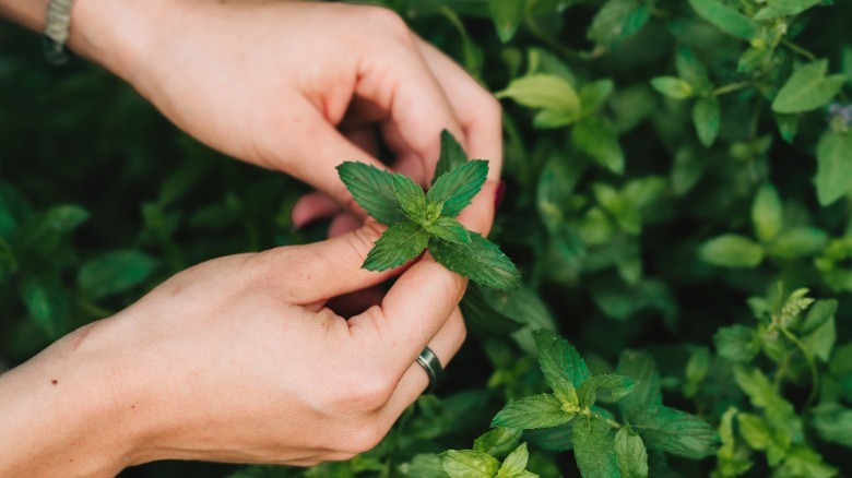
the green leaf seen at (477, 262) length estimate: 3 cm
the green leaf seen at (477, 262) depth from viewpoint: 40 cm
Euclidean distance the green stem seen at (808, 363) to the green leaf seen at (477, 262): 14 cm
